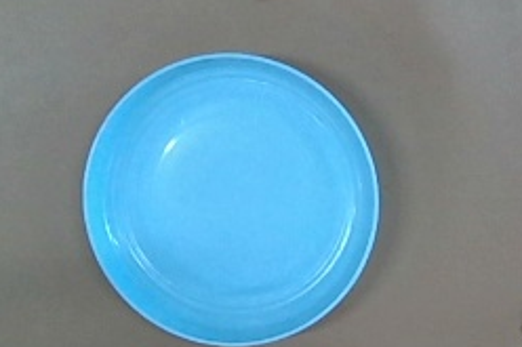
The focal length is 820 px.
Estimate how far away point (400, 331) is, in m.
0.58
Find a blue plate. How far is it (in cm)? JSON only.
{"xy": [232, 202], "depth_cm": 56.3}
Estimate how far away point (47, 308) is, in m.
0.58
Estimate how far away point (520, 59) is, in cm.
55.4
